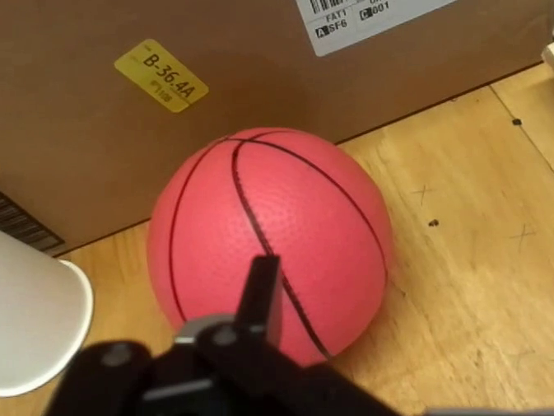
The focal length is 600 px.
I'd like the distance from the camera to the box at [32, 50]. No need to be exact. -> Its depth is about 29 cm.
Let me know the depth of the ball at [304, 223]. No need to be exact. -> 25 cm.
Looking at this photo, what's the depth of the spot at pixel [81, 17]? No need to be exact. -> About 28 cm from the camera.
